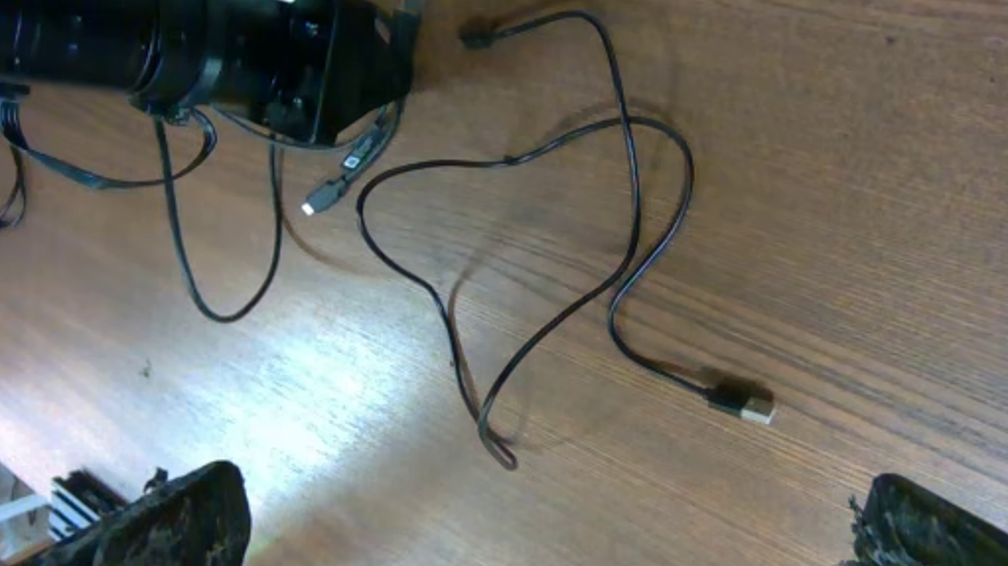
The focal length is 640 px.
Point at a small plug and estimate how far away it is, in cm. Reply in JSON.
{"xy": [744, 399], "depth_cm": 30.3}
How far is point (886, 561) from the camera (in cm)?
8.8
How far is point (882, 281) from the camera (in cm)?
27.3
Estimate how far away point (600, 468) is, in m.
0.344
